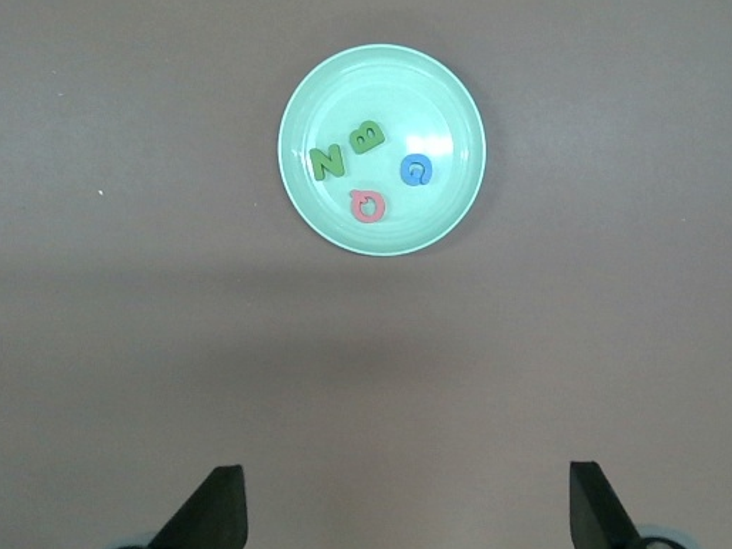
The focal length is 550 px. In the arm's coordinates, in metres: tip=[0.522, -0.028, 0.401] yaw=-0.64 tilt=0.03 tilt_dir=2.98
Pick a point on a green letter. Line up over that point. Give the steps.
Green letter: at (321, 162)
Going straight down, the gripper lands at: (441, 279)
Offset right in the image ~ -0.116 m
Offset up in the image ~ 0.118 m
Image right, in the arm's axes = (cos(yaw), sin(yaw)) = (cos(-0.64), sin(-0.64)) = (0.802, -0.597)
Image up, in the arm's axes = (-sin(yaw), cos(yaw)) = (0.597, 0.802)
Move = offset right * image right + offset up * image up = -0.116 * (0.802, -0.597) + 0.118 * (0.597, 0.802) = (-0.023, 0.164) m
Target = tip + move = (0.522, -0.028) + (-0.023, 0.164) = (0.499, 0.136) m
Distance to move = sqrt((-0.023)**2 + 0.164**2) = 0.166 m
Lined up before moving (within 0.02 m)? 0.166 >= 0.02, so no
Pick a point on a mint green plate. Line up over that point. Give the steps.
Mint green plate: at (381, 198)
Going straight down, the gripper lands at: (441, 279)
Offset right in the image ~ -0.058 m
Offset up in the image ~ 0.083 m
Image right, in the arm's axes = (cos(yaw), sin(yaw)) = (cos(-0.64), sin(-0.64)) = (0.802, -0.597)
Image up, in the arm's axes = (-sin(yaw), cos(yaw)) = (0.597, 0.802)
Move = offset right * image right + offset up * image up = -0.058 * (0.802, -0.597) + 0.083 * (0.597, 0.802) = (0.003, 0.101) m
Target = tip + move = (0.522, -0.028) + (0.003, 0.101) = (0.525, 0.073) m
Distance to move = sqrt(0.003**2 + 0.101**2) = 0.101 m
Lined up before moving (within 0.02 m)? 0.101 >= 0.02, so no
